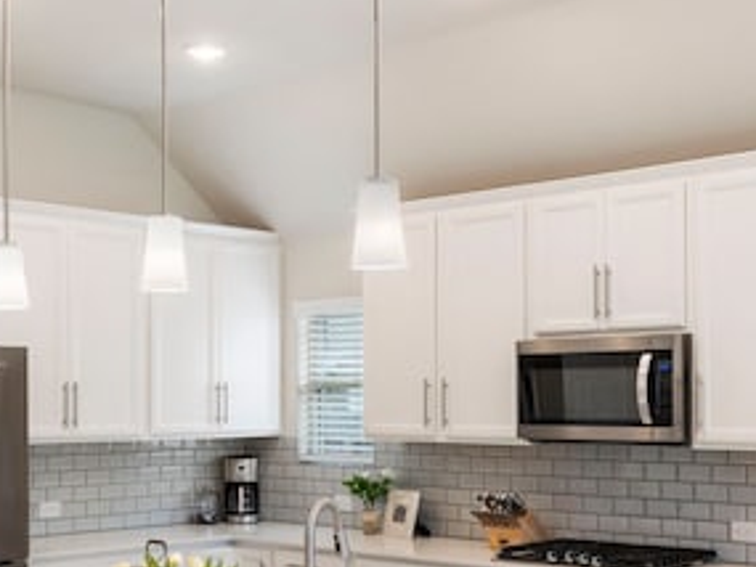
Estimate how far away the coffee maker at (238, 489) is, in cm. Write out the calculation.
Edge pixels: (241, 454), (240, 524)
Actual size ≈ 37.4 cm
Size in the image = √((241 - 240)² + (524 - 454)²) = 70 px
Focal length ≈ 1280 px
Depth = focal length × actual size / size in the image = 1280 × 37.4 / 70 = 683.9 cm
